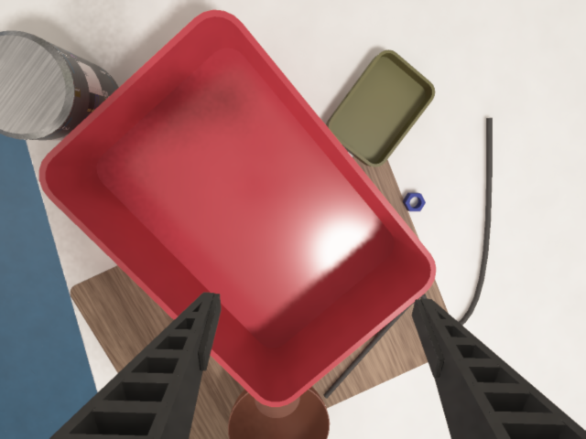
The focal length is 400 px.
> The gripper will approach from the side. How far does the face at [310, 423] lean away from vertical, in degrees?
32 deg
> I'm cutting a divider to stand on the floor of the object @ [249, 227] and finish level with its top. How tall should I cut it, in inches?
3.7 inches
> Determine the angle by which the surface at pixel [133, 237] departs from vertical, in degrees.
0 deg
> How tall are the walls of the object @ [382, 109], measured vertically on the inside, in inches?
0.7 inches
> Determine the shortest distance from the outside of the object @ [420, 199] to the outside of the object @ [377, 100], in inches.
1.8 inches
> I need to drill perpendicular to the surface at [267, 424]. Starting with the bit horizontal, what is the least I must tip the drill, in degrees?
42 deg
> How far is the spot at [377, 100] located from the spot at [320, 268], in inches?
7.2 inches
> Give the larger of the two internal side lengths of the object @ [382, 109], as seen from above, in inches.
3.7 inches
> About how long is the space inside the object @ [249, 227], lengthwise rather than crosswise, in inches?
10.7 inches
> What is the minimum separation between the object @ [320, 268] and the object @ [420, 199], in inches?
1.0 inches
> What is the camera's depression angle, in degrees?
78 deg
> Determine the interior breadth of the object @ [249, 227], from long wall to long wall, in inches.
7.3 inches
